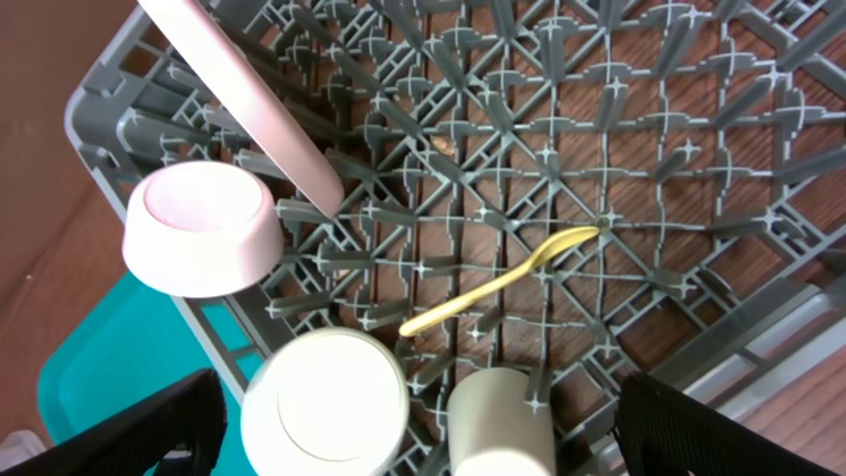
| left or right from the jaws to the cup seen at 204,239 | left |
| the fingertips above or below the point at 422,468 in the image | above |
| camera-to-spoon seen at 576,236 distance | 30.7 cm |
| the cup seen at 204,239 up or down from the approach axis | down |
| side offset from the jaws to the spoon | right by 11.2 cm |
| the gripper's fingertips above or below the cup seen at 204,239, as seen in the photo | below |
